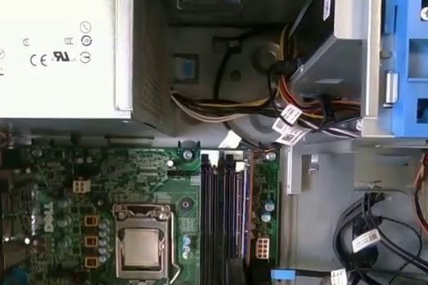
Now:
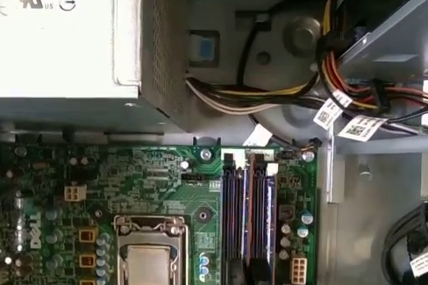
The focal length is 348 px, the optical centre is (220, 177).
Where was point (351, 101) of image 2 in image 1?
[301, 112]
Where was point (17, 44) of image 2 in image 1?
[52, 83]
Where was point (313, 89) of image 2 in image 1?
[275, 101]
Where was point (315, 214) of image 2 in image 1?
[277, 203]
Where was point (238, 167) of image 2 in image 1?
[212, 165]
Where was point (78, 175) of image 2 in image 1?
[84, 172]
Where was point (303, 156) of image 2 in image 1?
[267, 156]
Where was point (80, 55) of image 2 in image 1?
[93, 91]
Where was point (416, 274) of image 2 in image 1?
[355, 251]
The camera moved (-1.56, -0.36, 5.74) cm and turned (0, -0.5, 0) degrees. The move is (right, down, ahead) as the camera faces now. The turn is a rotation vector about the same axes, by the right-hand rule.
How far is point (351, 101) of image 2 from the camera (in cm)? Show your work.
Same point in image 1: (301, 112)
Lens distortion: small
Without the rotation = (301, 112) rotated by (0, 0.5, 0) degrees = (304, 112)
Disparity in x = 304 − 351 = -47 px
Pixels from centre = 304 − 220 = 84 px
Depth = (focal length × move right − pixels from centre × move ahead) / disparity = (348 × (-1.56) − 84 × 5.74) / (-47) = (-542.88 − 482.16) / (-47) = -1025.04 / (-47) = 21.8 cm
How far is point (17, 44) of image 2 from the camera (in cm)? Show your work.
Same point in image 1: (52, 83)
Lens distortion: small
Without the rotation = (52, 83) rotated by (0, 0.5, 0) degrees = (56, 83)
Disparity in x = 56 − 17 = 39 px
Pixels from centre = 56 − 220 = -164 px
Depth = (focal length × move right − pixels from centre × move ahead) / disparity = (348 × (-1.56) − (-164) × 5.74) / 39 = (-542.88 − (-941.36)) / 39 = 398.48 / 39 = 10.2 cm
